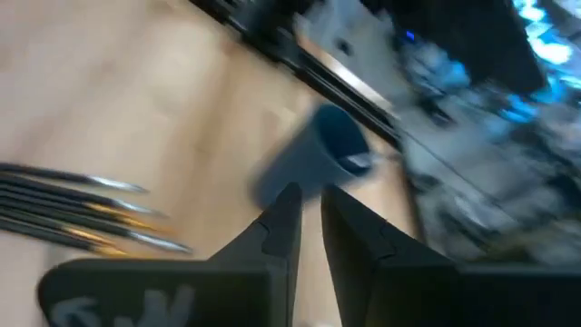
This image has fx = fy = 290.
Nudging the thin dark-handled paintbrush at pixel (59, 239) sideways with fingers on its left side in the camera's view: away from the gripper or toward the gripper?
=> Toward the gripper
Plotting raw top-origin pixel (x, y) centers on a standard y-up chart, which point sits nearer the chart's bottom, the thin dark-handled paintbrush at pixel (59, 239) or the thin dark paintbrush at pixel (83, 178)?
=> The thin dark paintbrush
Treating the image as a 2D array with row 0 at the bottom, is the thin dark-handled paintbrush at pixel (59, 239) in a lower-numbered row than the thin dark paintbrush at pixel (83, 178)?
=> Yes
